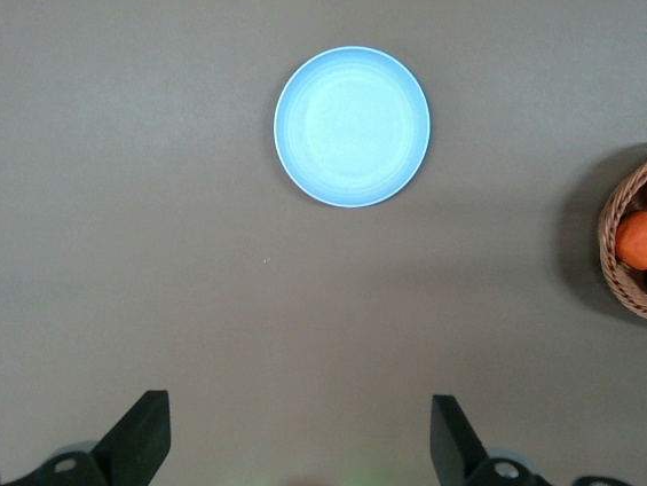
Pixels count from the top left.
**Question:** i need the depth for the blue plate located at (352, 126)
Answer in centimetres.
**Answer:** Roughly 58.5 cm from the viewpoint.

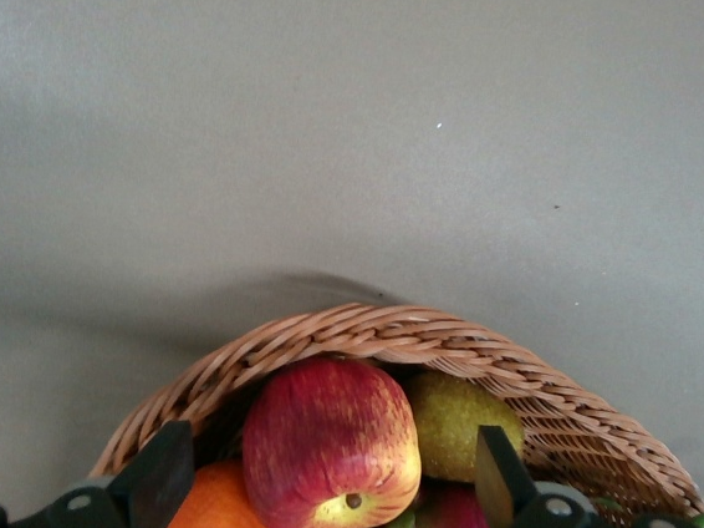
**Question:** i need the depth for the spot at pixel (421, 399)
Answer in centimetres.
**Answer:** Roughly 22.4 cm from the viewpoint.

